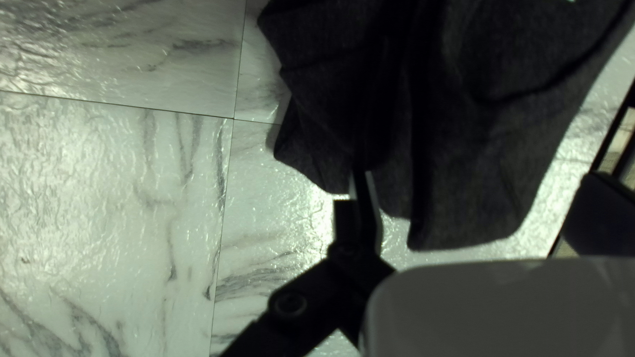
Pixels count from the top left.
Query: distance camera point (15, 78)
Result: About 171 mm from the camera.
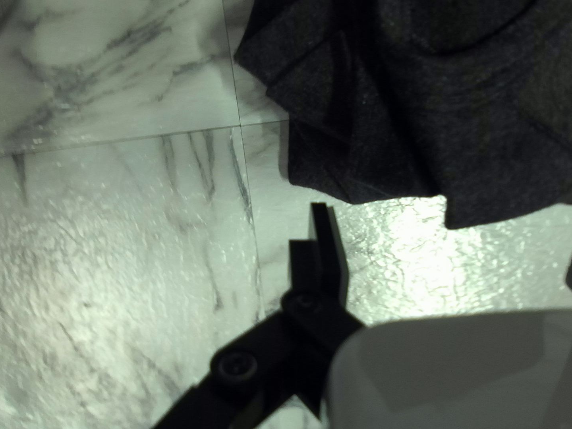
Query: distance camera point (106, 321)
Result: About 265 mm from the camera.
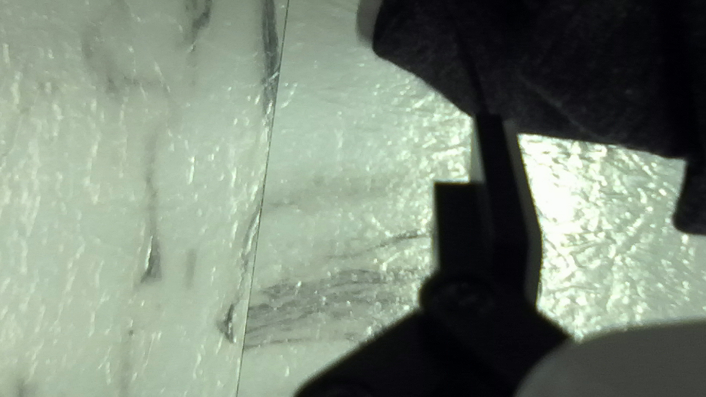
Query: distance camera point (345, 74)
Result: About 226 mm from the camera.
